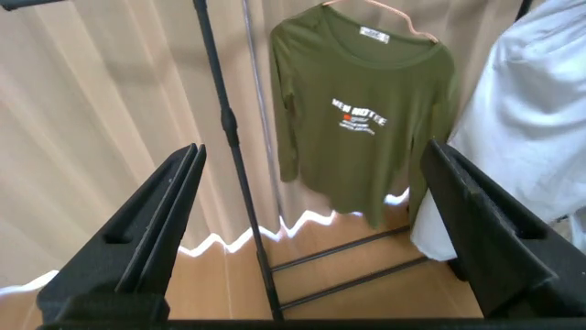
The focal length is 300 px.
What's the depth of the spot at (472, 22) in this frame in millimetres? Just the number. 860
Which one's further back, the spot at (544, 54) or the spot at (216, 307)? spot at (216, 307)
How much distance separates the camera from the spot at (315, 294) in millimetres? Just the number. 1109
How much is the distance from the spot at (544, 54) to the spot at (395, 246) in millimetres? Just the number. 930
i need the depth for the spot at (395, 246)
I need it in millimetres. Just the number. 1222
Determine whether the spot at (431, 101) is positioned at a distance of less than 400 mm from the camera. no
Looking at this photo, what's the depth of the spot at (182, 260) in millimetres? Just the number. 1257
